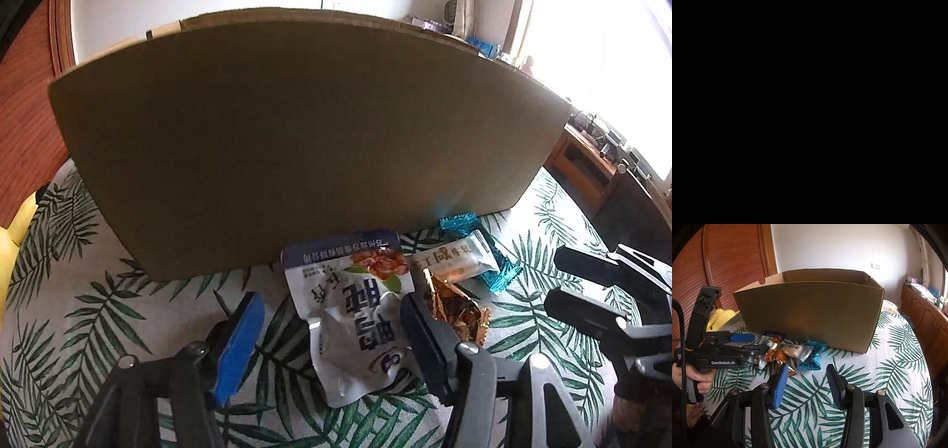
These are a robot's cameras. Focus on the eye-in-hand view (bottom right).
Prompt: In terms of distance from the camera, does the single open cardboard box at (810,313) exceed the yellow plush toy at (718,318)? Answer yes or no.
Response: No.

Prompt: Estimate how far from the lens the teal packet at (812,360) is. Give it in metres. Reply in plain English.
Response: Relative to the camera, the teal packet at (812,360) sits at a depth of 0.162 m.

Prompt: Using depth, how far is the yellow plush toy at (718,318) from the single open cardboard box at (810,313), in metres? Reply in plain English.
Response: The distance of the yellow plush toy at (718,318) from the single open cardboard box at (810,313) is about 0.716 m.

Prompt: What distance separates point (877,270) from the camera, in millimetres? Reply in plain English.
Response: The depth of point (877,270) is 1248 mm.

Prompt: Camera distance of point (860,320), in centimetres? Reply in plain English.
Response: Seen from the camera, point (860,320) lies at a depth of 13.7 cm.

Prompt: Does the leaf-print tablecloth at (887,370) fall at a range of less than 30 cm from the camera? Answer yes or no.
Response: Yes.

